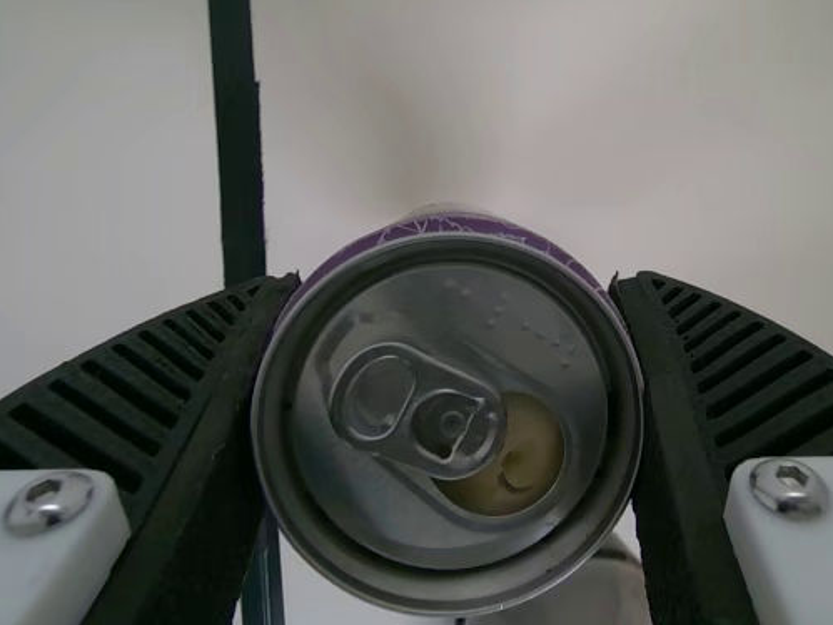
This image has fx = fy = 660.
1. How much distance separates the camera from the can at (448, 413)? Round it. Spell it out.
nine centimetres
2. Width across the can at (448, 413), please. Round it. Spell it out.
six centimetres
